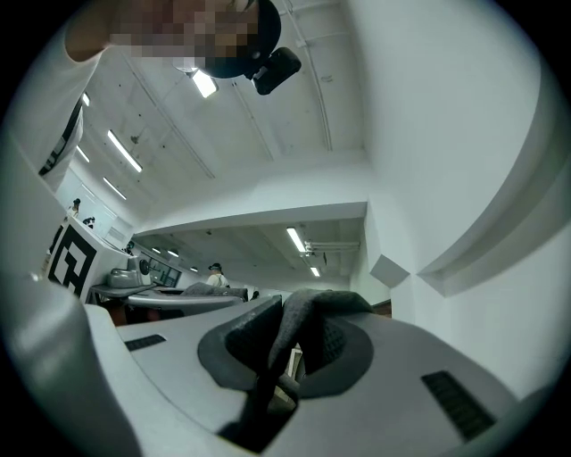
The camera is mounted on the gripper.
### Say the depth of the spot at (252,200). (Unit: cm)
approximately 175.2 cm

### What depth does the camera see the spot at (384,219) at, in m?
approximately 0.839 m

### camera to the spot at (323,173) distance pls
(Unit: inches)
approximately 61.9 in

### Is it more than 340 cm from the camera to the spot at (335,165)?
no

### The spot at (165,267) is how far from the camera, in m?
approximately 5.032 m

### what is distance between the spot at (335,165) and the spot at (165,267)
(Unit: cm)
approximately 776.8 cm

